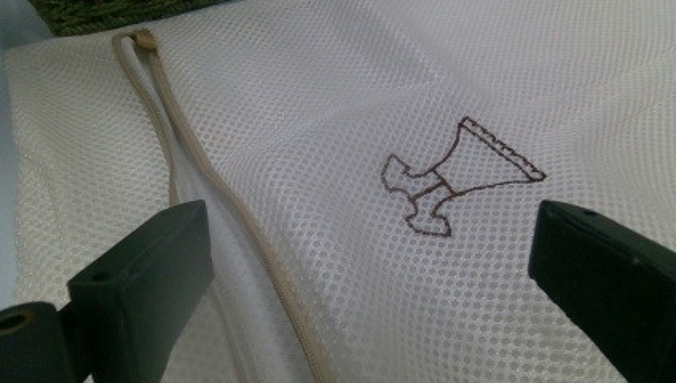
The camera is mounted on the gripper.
camera to the spot at pixel <219, 366> distance pls
A rough figure will do.
Answer: 121 mm.
Based on this photo, what's the distance between the spot at pixel <490, 297> and the spot at pixel <110, 296>? A rough figure will do.
Answer: roughly 128 mm
How far into the scene is the spot at pixel <490, 297>, counting from the camera? A rough figure will do.
Answer: I'd estimate 136 mm.
For this image, determine the depth of the spot at pixel <110, 296>. A rough figure will do.
Answer: Roughly 57 mm from the viewpoint.
How far off is the spot at pixel <225, 321> from the spot at pixel <208, 273>? A rough figure will do.
Answer: It comes to 46 mm.
